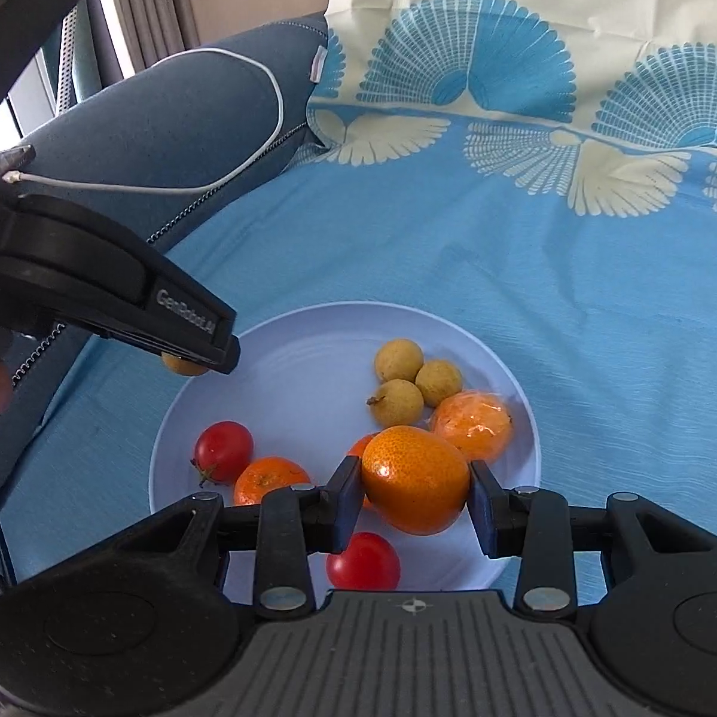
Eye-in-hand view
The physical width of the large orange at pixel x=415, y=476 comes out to 3 cm.
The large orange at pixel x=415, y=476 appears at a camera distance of 12 cm.
